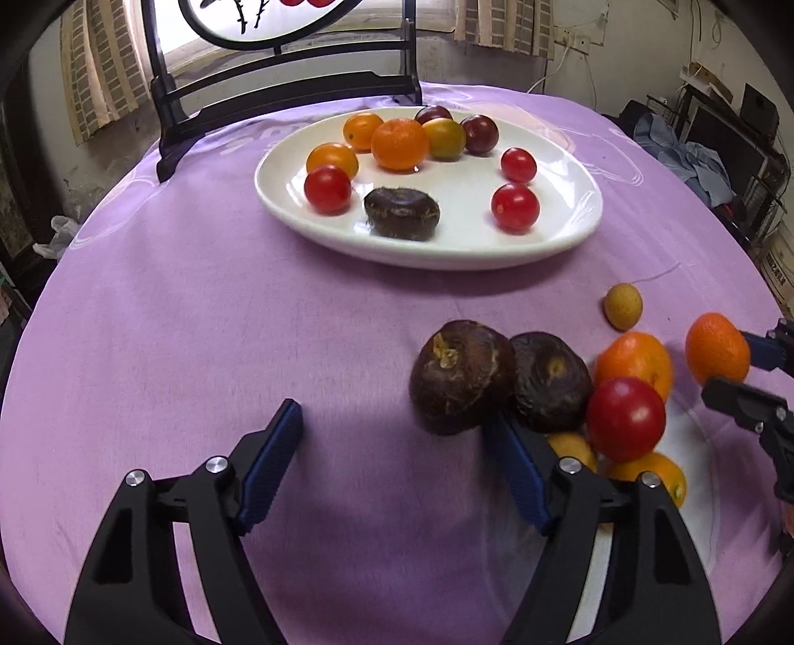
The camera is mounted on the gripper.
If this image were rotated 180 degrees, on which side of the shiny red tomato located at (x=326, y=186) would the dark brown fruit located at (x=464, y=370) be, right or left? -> left
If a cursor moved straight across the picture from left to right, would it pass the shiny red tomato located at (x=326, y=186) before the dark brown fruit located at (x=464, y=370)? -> yes
